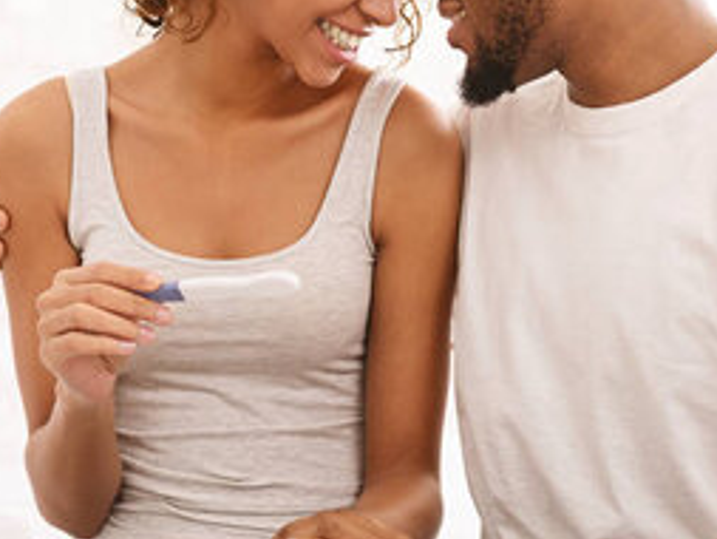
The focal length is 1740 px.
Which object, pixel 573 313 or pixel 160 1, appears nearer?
pixel 573 313

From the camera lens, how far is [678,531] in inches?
49.7

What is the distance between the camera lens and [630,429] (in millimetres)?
1284

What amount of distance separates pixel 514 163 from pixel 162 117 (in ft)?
1.06

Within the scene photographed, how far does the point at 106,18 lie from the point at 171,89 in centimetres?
213

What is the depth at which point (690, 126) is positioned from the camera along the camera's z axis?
1.29m

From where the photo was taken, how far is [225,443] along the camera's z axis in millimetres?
1432

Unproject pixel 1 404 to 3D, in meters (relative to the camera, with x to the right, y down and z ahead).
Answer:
(-0.46, 0.17, 2.28)

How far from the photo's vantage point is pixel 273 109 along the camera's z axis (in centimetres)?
153

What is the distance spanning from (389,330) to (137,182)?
0.25 metres

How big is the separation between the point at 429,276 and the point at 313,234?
0.34 feet

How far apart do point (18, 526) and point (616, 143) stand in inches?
30.5

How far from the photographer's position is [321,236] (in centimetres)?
144

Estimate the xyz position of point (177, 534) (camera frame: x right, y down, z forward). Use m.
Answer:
(-0.15, 0.21, 1.41)

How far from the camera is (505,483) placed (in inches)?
52.9

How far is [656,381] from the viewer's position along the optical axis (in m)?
1.27

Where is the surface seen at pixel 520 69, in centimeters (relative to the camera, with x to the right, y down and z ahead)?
(13, -16, 139)

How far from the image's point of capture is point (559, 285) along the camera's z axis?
1.32 meters

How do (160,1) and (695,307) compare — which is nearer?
(695,307)

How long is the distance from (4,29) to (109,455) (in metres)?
2.03

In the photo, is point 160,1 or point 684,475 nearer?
point 684,475
